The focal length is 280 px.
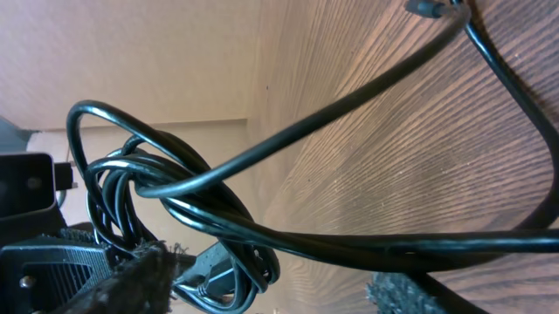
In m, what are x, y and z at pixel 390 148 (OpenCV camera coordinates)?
(0.092, -0.006, 0.230)

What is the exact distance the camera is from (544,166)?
0.124 metres

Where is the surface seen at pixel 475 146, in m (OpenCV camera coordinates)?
(0.110, -0.005, 0.156)

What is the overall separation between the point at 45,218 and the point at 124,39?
0.594 meters

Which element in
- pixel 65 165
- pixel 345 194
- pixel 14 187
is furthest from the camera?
pixel 345 194

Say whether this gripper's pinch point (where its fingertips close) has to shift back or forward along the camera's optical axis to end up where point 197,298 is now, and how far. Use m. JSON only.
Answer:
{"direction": "forward", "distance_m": 0.050}

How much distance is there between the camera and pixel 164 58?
29.02 inches

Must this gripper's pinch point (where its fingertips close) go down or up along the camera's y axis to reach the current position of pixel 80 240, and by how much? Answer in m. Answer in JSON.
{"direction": "down", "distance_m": 0.019}

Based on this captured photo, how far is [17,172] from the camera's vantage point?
0.612 ft

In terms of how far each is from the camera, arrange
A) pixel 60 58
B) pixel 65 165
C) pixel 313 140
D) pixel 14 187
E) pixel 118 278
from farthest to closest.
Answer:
pixel 60 58 → pixel 313 140 → pixel 65 165 → pixel 14 187 → pixel 118 278

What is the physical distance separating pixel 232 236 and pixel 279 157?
0.526 meters

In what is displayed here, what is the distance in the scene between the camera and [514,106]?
0.439ft

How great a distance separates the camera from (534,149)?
127 mm

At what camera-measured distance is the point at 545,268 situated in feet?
0.422

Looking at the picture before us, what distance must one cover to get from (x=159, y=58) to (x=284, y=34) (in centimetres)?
41.1

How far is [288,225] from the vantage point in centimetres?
60.4

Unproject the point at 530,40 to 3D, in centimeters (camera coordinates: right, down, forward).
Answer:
(11.2, -5.1, 12.4)

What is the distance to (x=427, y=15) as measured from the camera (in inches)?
6.94

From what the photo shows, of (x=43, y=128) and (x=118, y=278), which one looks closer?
(x=118, y=278)

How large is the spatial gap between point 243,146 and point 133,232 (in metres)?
0.971

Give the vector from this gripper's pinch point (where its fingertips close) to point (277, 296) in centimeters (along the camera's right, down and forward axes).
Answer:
(0.1, 38.9, 75.6)

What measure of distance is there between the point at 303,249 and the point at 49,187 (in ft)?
0.690

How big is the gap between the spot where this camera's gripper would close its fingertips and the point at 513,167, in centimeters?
12.6

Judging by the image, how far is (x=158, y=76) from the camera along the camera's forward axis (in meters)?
0.797
